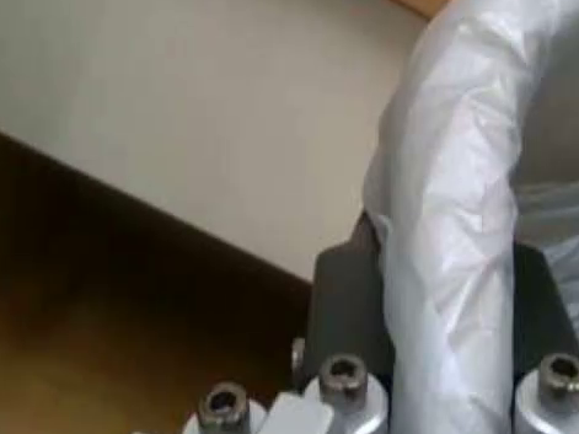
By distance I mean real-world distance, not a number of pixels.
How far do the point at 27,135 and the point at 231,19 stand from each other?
5.54 inches

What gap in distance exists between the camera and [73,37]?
1.167 feet

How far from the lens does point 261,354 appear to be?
2.203 feet

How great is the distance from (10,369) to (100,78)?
283mm

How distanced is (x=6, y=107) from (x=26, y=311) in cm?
26.7

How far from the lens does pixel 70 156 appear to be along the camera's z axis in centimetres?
38.4

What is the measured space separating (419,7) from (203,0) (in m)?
0.118

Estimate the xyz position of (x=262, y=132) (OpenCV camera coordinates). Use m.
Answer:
(-0.015, -0.037, 0.359)

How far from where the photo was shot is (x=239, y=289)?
735 millimetres

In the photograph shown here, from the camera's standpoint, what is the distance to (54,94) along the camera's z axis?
1.214 feet

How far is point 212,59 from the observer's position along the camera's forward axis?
34.8 centimetres

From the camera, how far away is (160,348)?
24.78 inches

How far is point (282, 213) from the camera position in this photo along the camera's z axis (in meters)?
0.376

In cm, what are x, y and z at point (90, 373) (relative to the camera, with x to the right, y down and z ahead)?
(-18.2, 10.9, 58.0)

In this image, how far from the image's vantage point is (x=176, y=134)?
36.8cm

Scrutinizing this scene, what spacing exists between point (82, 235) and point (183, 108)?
391 mm

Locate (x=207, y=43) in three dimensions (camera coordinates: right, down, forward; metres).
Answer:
(-0.045, -0.073, 0.345)

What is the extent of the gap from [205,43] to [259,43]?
31 millimetres
